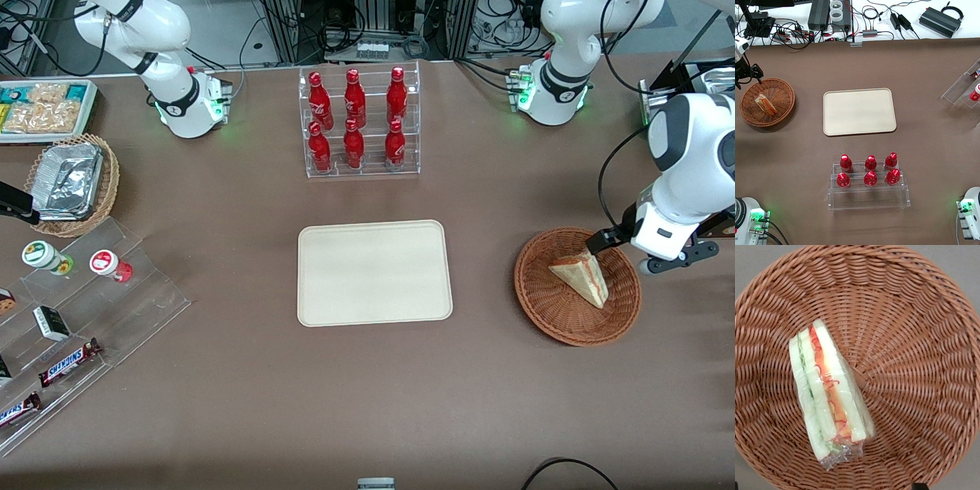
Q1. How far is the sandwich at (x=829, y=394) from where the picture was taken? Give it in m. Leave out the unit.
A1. 0.263

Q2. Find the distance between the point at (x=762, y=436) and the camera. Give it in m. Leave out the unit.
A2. 0.340

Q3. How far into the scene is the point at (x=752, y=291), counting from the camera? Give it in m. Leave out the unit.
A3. 0.299

